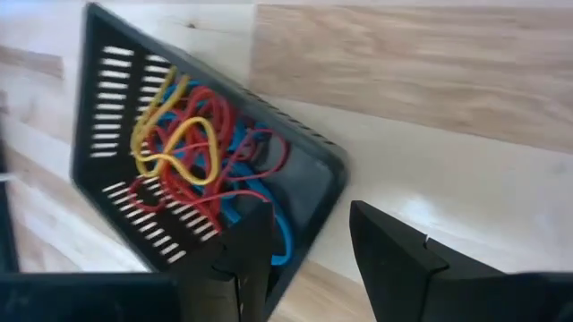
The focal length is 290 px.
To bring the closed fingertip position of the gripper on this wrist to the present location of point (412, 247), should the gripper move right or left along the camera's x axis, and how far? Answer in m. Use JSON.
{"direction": "right", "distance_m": 0.020}

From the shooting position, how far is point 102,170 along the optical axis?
0.192m

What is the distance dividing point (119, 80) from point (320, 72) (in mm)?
123

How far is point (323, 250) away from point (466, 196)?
78 mm

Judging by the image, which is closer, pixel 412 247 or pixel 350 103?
pixel 412 247

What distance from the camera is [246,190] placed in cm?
17.4

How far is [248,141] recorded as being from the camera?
0.169m

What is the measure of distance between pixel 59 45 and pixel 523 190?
38.1 cm

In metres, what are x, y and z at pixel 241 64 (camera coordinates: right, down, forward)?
(-0.028, -0.059, 0.171)

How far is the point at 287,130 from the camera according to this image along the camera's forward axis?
0.375 feet

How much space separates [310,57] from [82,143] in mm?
148

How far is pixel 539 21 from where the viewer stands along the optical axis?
0.101 metres

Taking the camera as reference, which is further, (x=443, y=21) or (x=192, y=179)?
(x=192, y=179)

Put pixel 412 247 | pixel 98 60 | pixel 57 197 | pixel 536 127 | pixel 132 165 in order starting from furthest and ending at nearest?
1. pixel 57 197
2. pixel 132 165
3. pixel 98 60
4. pixel 536 127
5. pixel 412 247

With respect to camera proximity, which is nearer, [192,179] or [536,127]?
[536,127]

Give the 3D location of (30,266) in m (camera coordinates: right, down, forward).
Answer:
(-0.404, 0.162, 0.450)

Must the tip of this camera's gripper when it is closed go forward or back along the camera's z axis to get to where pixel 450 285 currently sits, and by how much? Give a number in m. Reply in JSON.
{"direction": "back", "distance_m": 0.057}

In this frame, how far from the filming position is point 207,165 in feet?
0.584

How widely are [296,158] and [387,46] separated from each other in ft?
0.233

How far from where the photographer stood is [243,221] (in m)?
0.086

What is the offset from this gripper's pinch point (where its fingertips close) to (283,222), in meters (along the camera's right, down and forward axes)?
(-0.013, 0.014, 0.056)

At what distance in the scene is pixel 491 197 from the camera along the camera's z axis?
11.7 centimetres

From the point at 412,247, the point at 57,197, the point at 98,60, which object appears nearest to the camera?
the point at 412,247

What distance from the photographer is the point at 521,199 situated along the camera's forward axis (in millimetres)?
112

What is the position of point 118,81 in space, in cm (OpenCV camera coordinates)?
(-10.3, -5.0, 17.5)

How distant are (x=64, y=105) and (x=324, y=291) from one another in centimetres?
31.5

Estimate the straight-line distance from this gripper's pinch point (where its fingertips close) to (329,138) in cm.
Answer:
5.3
